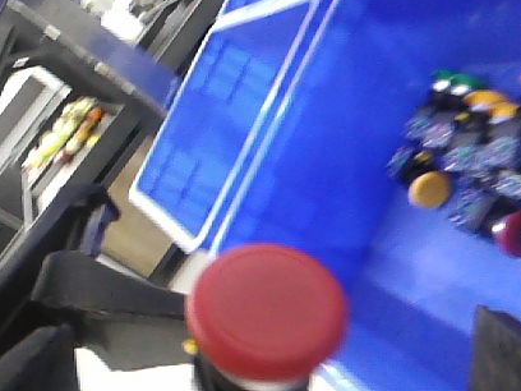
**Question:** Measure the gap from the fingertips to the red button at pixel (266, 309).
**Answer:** 3.2 centimetres

